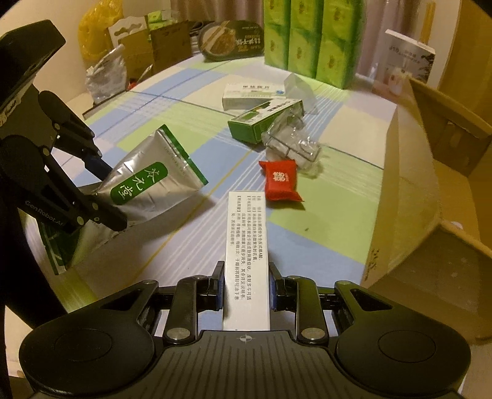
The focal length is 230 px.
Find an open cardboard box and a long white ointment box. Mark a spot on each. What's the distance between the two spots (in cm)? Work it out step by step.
Open cardboard box: at (430, 190), depth ≈ 11.1 cm
Long white ointment box: at (246, 245), depth ≈ 13.2 cm
Offset across the image ≈ 12.4 cm
Depth offset = 13.2 − 11.1 = 2.1 cm
Straight-line distance = √(offset across the image² + depth offset²) = √(12.4² + 2.1²) = 12.6 cm
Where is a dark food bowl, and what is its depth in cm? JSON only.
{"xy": [234, 40], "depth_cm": 51.9}
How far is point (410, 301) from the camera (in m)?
0.14
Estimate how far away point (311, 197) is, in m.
0.26
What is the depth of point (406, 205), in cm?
15.2
